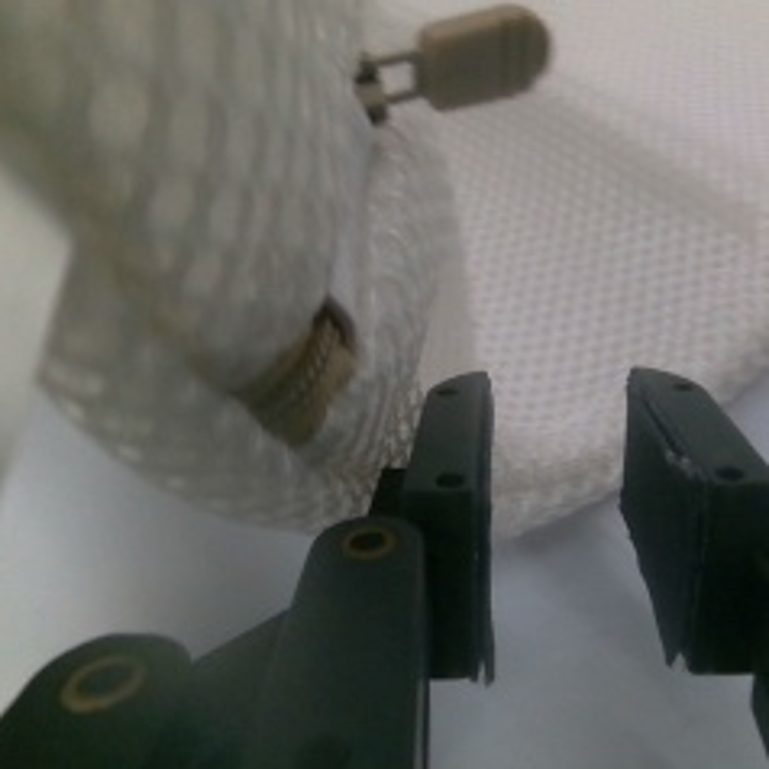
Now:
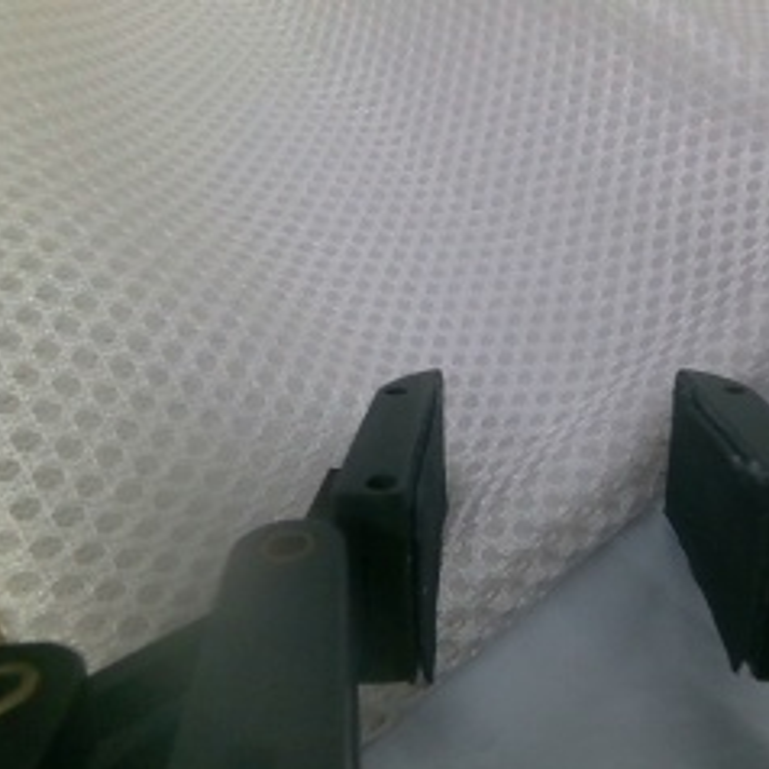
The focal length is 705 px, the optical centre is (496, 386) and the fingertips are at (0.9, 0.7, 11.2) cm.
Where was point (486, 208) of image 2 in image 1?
[484, 280]
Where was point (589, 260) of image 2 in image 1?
[564, 316]
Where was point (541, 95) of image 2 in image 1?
[530, 192]
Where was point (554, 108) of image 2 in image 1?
[540, 201]
